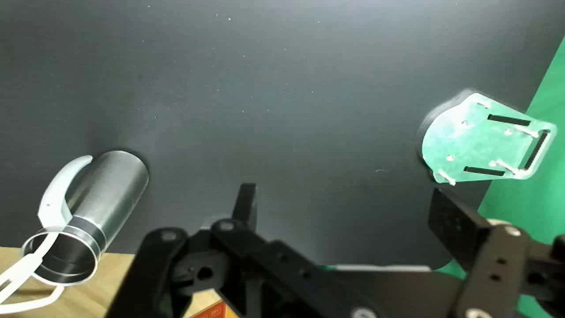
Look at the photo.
| relative depth point [72, 221] wrt point [399, 282] (m) | 0.304 |
| larger camera distance point [96, 130] or point [202, 202] | point [202, 202] |
| point [323, 251] vs point [36, 25] nearer | point [36, 25] |
| depth at point [155, 282] (m) | 0.087 |
| distance point [72, 221] to point [96, 130] (m) | 0.218 |
| est. distance point [323, 251] to point [399, 282] (m) | 0.675 |
